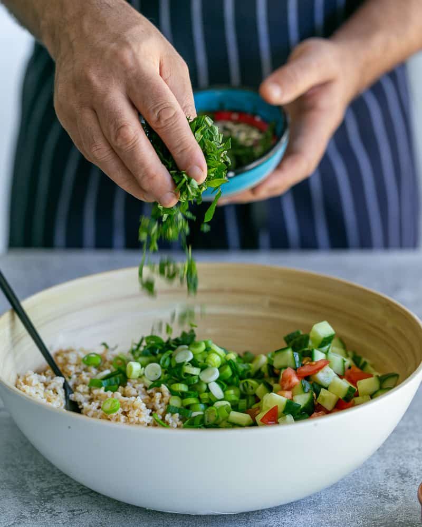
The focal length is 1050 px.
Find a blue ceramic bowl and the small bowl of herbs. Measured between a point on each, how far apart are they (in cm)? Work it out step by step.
Blue ceramic bowl: at (253, 108), depth ≈ 87.3 cm
Small bowl of herbs: at (245, 135), depth ≈ 85.4 cm
Gap in the image plane ≈ 2.5 cm
Depth gap = 87.3 - 85.4 = 1.9 cm
Total distance = sqrt(gap in the image plane^2 + depth gap^2) = sqrt(2.5^2 + 1.9^2) = 3.1 cm
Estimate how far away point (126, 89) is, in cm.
62.7
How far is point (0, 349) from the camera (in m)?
0.687
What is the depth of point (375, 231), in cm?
104.6
